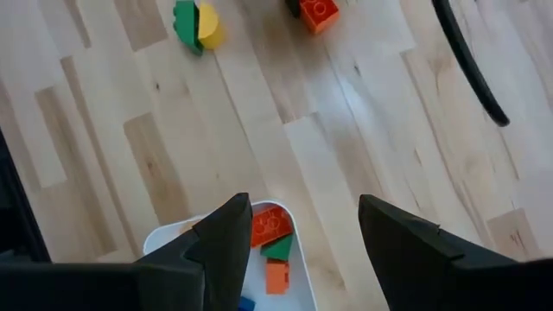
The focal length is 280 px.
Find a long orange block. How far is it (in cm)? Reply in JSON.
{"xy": [277, 277], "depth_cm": 29.4}
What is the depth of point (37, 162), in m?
0.337
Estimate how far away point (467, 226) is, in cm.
32.0
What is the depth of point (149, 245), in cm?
25.2
